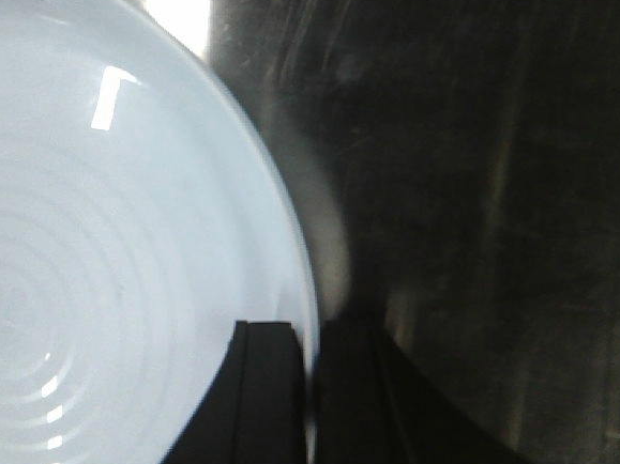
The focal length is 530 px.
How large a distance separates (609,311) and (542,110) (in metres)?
0.047

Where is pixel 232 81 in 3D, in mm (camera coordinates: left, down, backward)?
(19, -37, -129)

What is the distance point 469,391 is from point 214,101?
9.0cm

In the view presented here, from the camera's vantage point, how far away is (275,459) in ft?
0.241

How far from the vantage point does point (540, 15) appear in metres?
0.114

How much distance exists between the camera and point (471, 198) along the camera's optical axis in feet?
0.398

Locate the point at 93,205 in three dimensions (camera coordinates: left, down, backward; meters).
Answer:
(0.055, -0.007, -0.135)

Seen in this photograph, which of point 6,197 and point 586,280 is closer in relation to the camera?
point 586,280

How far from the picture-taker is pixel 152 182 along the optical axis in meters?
0.131

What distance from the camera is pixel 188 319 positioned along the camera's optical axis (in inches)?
5.27

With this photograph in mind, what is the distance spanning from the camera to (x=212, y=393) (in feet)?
0.286

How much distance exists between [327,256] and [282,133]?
0.032 metres

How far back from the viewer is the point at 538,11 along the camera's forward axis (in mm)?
114

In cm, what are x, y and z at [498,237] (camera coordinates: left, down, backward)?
(-4.3, 0.1, -12.1)

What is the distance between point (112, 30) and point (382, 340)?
0.097m

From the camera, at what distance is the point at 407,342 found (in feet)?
0.420

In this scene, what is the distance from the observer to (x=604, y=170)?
0.377 ft

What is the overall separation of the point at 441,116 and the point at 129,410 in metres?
0.106

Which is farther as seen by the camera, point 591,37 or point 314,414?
point 591,37

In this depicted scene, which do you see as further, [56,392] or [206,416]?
[56,392]

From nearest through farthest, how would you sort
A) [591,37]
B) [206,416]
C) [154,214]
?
1. [206,416]
2. [591,37]
3. [154,214]

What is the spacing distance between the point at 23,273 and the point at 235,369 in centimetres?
8.0

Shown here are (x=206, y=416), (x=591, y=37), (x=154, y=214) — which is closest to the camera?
(x=206, y=416)
